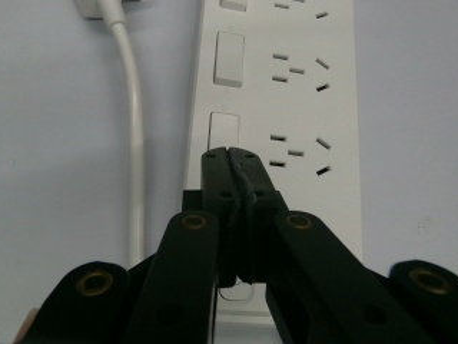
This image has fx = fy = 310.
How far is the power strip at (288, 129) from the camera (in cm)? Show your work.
Physical size ≈ 8.5 cm
Edge pixels: (189, 129), (357, 129)
Size in pixels = 357 - 189 = 168 px
Depth = focal length * physical size / size in pixels = 310 * 8.5 / 168 = 15.7 cm
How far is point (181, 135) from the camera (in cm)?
16.5
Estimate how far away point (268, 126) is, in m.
0.147
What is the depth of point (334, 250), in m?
0.065
